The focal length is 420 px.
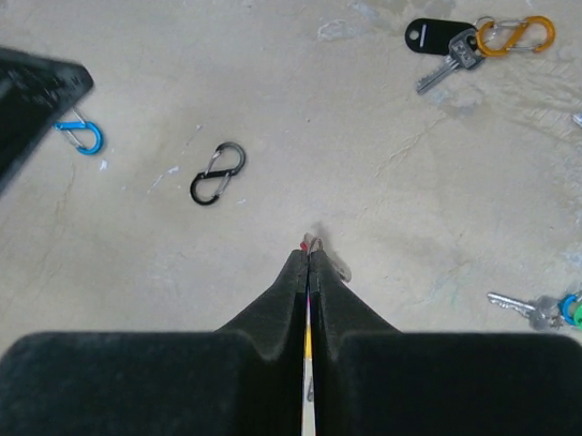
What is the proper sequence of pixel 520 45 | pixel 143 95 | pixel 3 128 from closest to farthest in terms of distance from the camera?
1. pixel 3 128
2. pixel 520 45
3. pixel 143 95

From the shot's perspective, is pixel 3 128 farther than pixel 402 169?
No

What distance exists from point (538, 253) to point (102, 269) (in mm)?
318

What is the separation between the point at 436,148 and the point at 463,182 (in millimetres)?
30

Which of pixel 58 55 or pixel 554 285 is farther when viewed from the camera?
pixel 58 55

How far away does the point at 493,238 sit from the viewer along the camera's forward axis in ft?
0.929

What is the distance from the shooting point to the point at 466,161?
0.281 metres

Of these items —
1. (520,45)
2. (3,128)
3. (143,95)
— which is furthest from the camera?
(143,95)

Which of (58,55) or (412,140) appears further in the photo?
(58,55)

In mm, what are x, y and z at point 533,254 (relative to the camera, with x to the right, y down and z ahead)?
(167, 25, 280)

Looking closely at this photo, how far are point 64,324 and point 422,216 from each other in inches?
11.25

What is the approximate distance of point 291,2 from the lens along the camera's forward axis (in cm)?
28.7

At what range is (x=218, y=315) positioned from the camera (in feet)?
1.042

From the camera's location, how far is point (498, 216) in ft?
0.923

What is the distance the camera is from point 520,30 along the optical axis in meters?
0.263

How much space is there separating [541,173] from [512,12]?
4.26 inches

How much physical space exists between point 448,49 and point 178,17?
18.9cm

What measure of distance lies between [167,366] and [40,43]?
0.362 m

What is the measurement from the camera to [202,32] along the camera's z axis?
0.298m

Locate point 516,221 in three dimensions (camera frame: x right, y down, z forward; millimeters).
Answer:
(154, 2, 280)

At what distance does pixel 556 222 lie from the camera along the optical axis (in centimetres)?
27.6

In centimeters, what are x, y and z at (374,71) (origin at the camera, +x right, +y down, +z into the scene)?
(5.7, -10.0, 28.4)

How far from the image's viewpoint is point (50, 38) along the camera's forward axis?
12.39 inches
